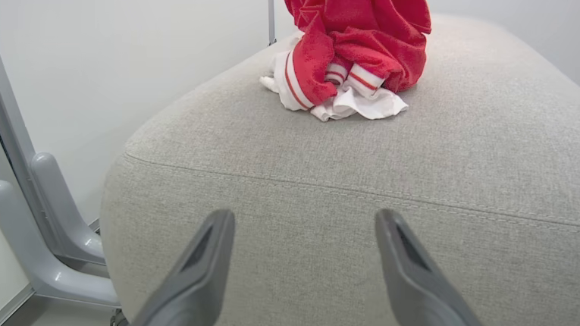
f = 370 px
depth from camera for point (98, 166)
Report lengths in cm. The camera is separated from point (98, 166) by 68.9 cm.
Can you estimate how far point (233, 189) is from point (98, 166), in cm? distance from point (98, 166) to point (233, 189) is roughly 47.6 cm
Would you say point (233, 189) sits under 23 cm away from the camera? no
